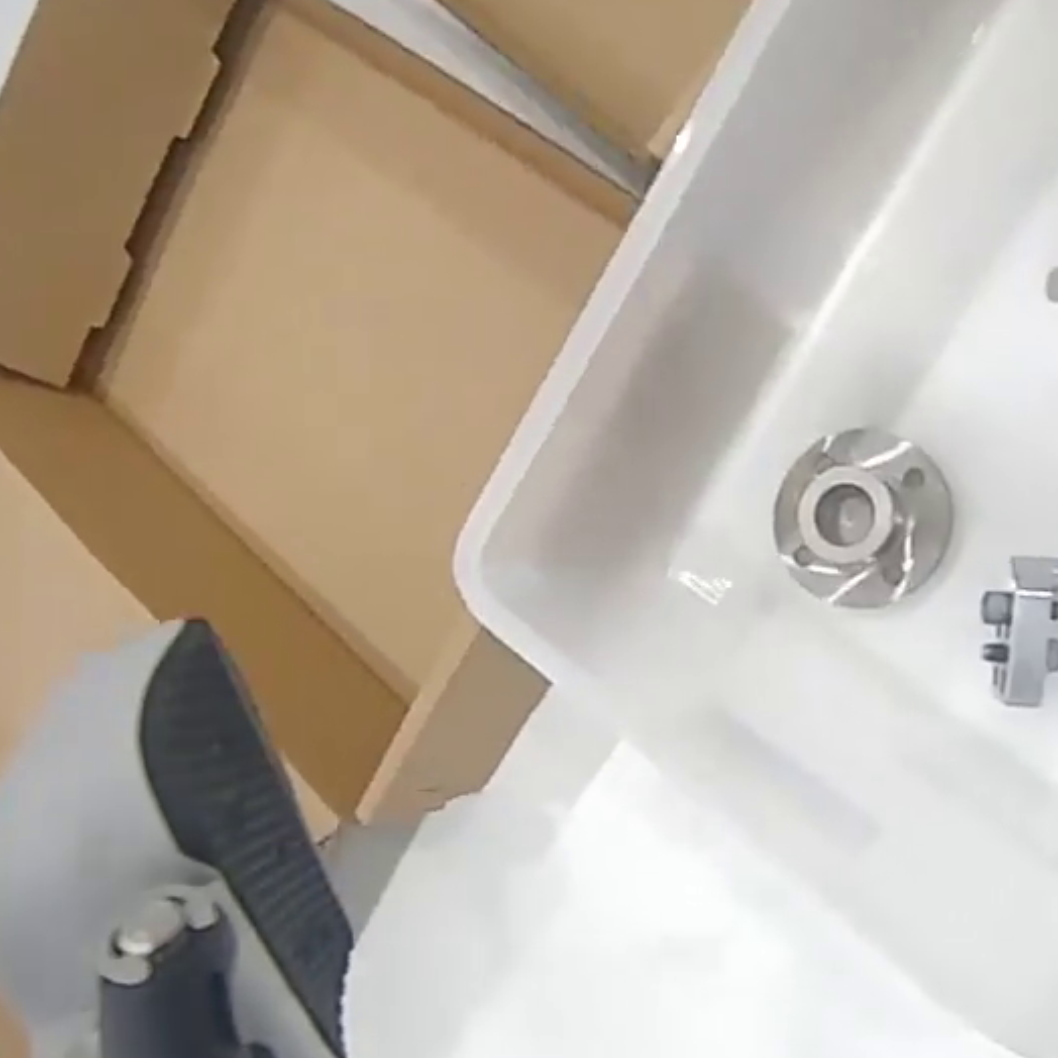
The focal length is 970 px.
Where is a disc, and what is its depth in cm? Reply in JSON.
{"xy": [865, 519], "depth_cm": 29.2}
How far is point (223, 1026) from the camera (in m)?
0.080
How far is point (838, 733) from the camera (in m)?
0.309
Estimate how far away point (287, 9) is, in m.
0.374
